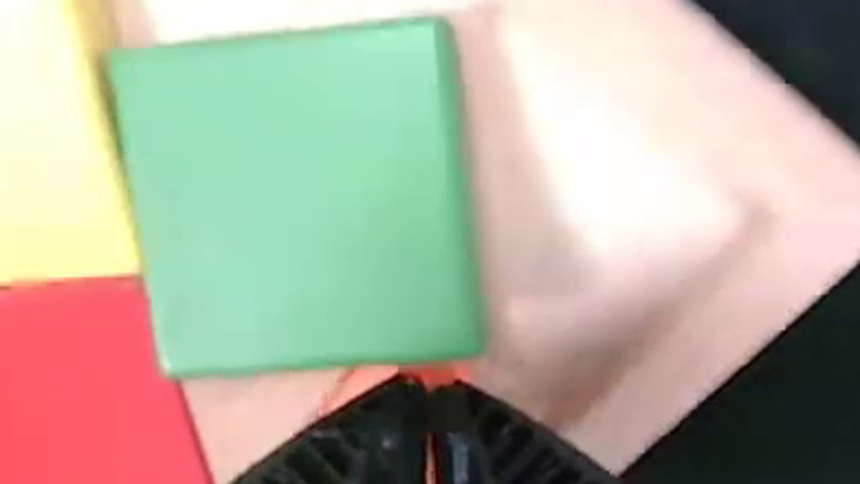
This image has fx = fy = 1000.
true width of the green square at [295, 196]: 0.040 m
